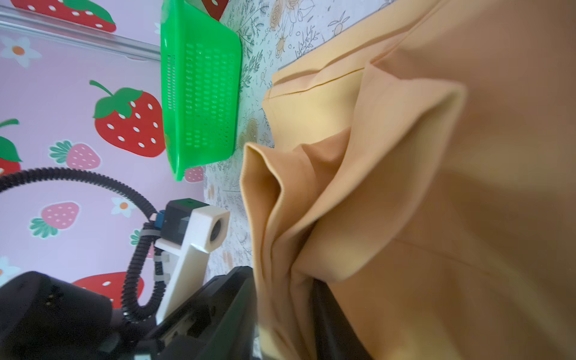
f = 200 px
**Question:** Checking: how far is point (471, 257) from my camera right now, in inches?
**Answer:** Close to 3.8 in.

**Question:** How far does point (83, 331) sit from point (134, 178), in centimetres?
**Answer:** Just about 55.4 cm.

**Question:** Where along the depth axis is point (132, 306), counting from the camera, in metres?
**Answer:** It's roughly 0.148 m from the lens.

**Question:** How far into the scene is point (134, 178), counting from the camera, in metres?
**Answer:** Looks like 0.594 m.

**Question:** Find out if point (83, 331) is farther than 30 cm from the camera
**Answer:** No

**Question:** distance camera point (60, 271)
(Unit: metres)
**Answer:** Depth: 0.513 m.

